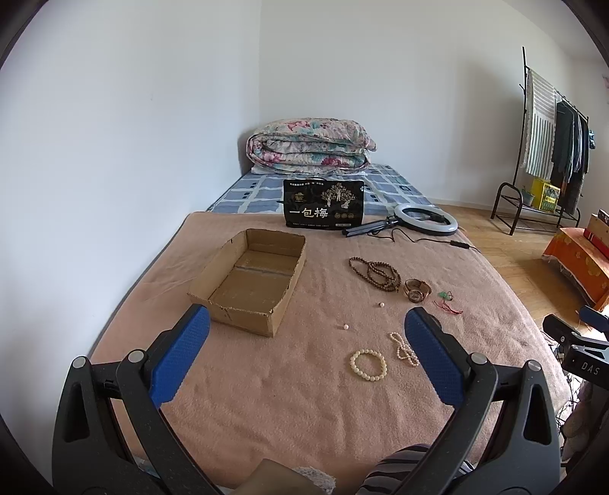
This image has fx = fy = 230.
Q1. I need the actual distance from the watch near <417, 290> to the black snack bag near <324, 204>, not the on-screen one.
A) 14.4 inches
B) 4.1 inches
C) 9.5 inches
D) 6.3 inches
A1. A)

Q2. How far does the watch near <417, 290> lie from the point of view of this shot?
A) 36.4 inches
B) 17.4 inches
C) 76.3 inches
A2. B)

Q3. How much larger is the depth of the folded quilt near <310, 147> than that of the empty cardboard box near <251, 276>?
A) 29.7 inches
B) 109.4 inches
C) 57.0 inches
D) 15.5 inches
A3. A)

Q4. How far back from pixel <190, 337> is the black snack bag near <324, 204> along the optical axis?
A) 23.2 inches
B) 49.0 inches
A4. A)

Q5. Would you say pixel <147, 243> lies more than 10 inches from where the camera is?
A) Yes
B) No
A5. A)

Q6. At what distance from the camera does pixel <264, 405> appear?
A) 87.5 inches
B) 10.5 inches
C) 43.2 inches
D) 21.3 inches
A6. B)

